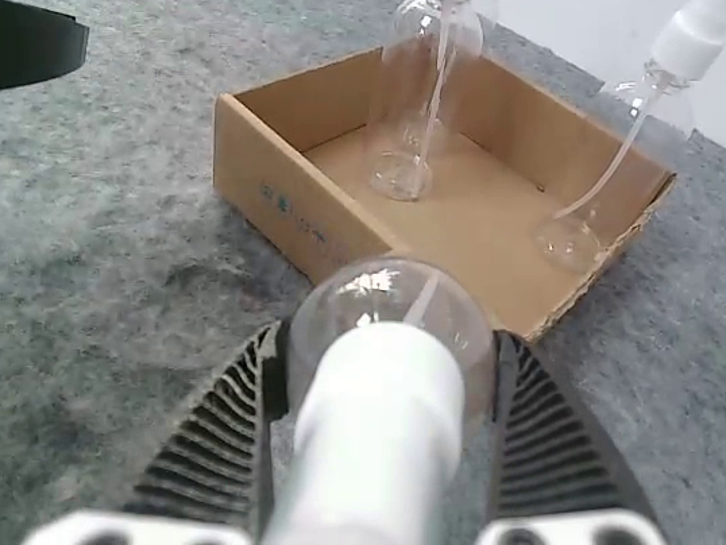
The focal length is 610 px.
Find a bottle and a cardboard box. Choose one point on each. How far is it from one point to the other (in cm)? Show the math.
Bottle: at (644, 109), depth ≈ 29.9 cm
Cardboard box: at (300, 109), depth ≈ 36.1 cm
Offset across the image ≈ 18.1 cm
Depth offset = 36.1 − 29.9 = 6.2 cm
Total distance = √(offset across the image² + depth offset²) = √(18.1² + 6.2²) = 19.1 cm
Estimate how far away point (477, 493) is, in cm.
25.1
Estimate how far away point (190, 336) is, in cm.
27.6
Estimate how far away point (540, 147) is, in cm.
39.5
